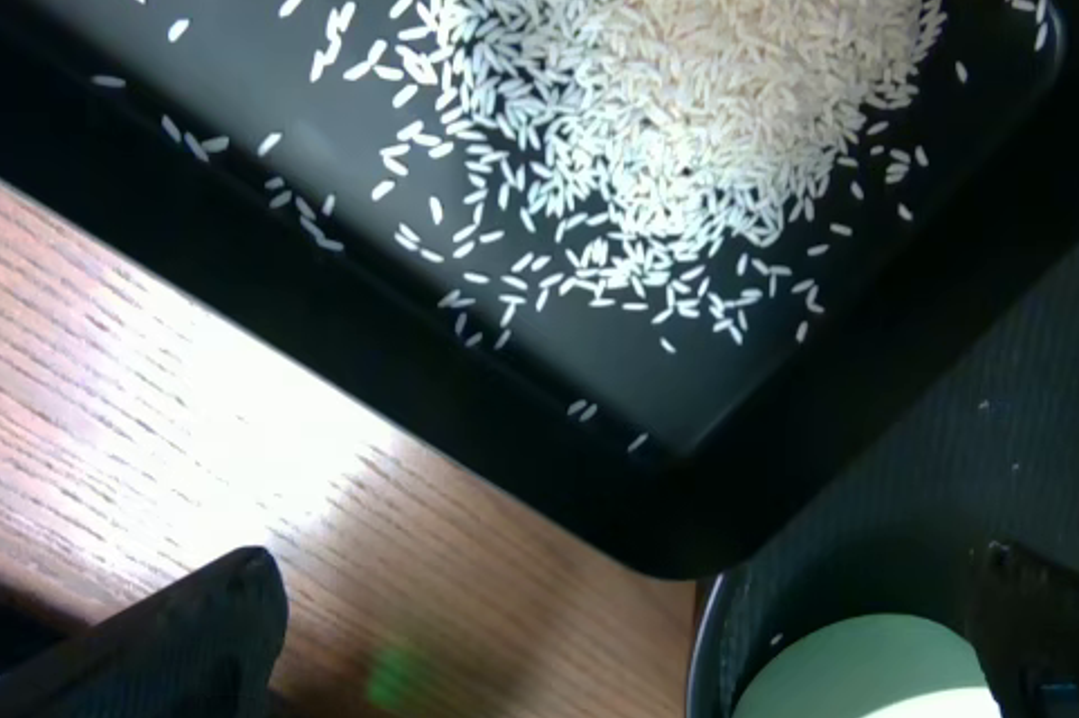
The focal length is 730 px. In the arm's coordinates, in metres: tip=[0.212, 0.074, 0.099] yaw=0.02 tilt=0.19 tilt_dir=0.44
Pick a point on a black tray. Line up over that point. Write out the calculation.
Black tray: at (1064, 120)
Spot straight below the gripper: (555, 302)
Error right in the picture ≈ 0.133 m
Error up in the picture ≈ 0.047 m
Picture right, in the arm's axes = (cos(yaw), sin(yaw)) = (cos(0.02), sin(0.02)) = (1.000, 0.020)
Picture up, in the arm's axes = (-sin(yaw), cos(yaw)) = (-0.020, 1.000)
Move = error right * picture right + error up * picture up = 0.133 * (1.000, 0.020) + 0.047 * (-0.020, 1.000) = (0.132, 0.050) m
Target = tip + move = (0.212, 0.074) + (0.132, 0.050) = (0.344, 0.124) m
Distance to move = sqrt(0.132^2 + 0.050^2) = 0.141 m
Lined up before moving (within 0.02 m)? 0.141 >= 0.02, so no
